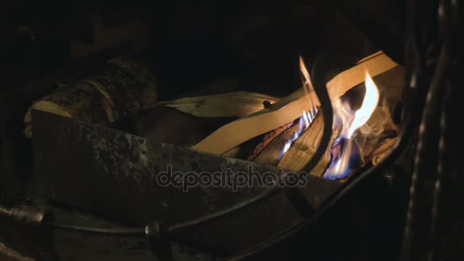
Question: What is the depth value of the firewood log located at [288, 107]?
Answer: roughly 1.056 meters

